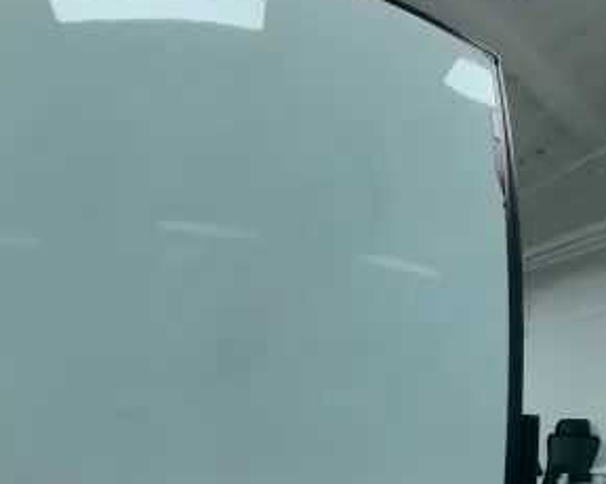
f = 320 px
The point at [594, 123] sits 2174 mm from the camera.
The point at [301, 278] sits 255 mm from the camera.
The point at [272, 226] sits 269 mm from the camera.
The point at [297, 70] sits 345 mm from the camera.
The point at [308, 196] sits 285 mm from the camera.
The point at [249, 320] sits 236 mm from the camera.
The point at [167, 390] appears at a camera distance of 208 mm.
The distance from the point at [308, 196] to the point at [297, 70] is 154 mm.
